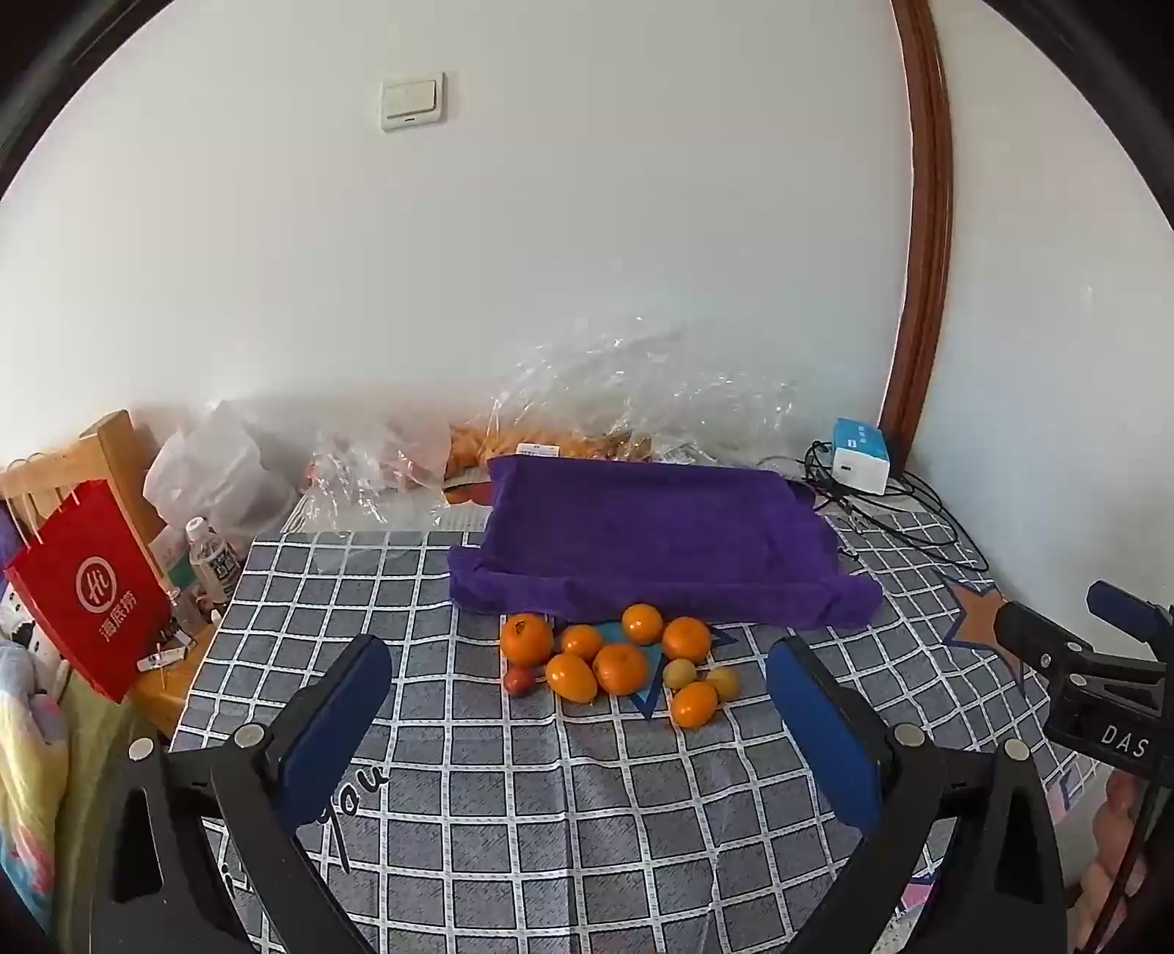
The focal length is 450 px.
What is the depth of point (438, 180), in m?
0.47
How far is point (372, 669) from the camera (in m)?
0.09
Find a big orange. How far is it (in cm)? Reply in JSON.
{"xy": [621, 667], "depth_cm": 31.3}
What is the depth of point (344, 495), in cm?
46.3
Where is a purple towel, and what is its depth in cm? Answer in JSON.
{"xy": [585, 541], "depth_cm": 46.4}
